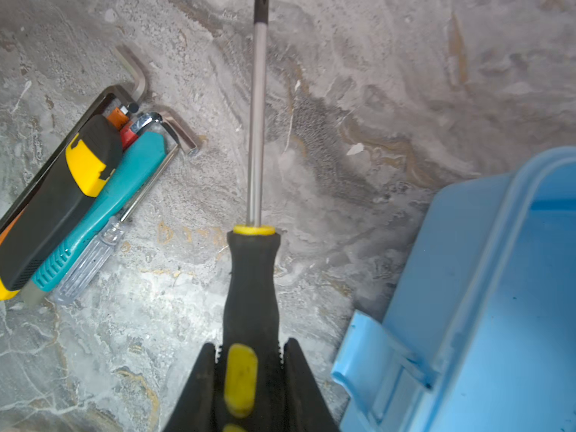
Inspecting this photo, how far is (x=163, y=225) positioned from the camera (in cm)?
18.6

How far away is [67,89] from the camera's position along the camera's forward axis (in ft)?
0.579

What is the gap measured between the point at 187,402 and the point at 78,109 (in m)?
0.223

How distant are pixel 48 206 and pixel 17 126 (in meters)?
0.089

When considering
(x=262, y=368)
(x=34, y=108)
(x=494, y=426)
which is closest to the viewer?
(x=262, y=368)

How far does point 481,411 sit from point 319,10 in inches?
11.54

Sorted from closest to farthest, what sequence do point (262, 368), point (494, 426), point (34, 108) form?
1. point (262, 368)
2. point (34, 108)
3. point (494, 426)

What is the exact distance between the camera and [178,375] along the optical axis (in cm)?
18.8

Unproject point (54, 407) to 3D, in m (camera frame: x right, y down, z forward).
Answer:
(-0.189, 0.147, 0.178)

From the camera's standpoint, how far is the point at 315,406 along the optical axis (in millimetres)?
67

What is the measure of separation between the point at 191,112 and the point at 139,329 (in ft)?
0.542

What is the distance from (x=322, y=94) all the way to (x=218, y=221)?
118 mm

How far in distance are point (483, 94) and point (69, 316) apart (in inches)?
13.80

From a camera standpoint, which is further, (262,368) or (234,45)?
(234,45)

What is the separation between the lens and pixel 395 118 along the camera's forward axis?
7.95 inches

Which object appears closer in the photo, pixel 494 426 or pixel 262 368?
pixel 262 368

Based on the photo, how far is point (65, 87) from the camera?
176 mm

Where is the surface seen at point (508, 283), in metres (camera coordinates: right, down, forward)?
(0.148, 0.044, 0.208)

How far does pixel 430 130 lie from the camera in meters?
0.204

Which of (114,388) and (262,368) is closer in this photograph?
(262,368)

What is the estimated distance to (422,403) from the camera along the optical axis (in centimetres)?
12.9

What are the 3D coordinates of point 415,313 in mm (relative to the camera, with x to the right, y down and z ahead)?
(71, 53, 164)

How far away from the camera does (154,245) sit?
0.608 feet
